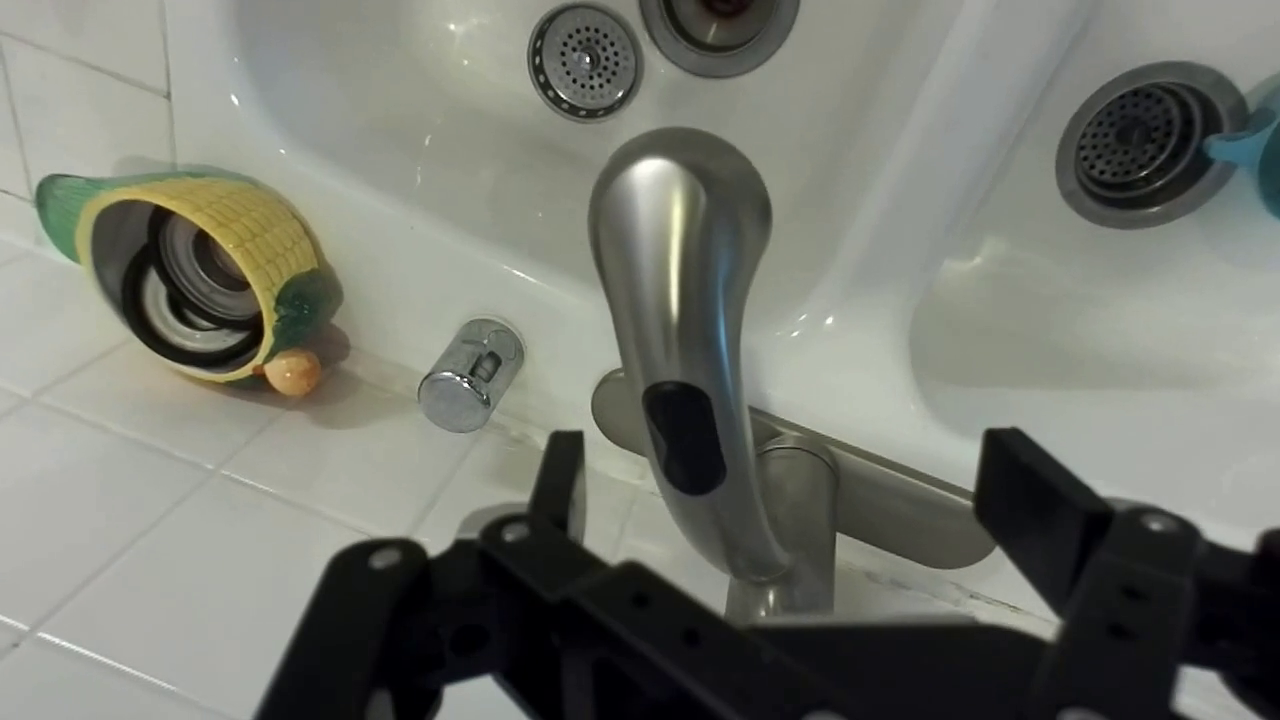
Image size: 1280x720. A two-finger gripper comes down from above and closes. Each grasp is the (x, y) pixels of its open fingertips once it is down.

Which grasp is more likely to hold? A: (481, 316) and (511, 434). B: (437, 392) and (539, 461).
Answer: A

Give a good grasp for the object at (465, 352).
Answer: [[428, 341], [517, 408]]

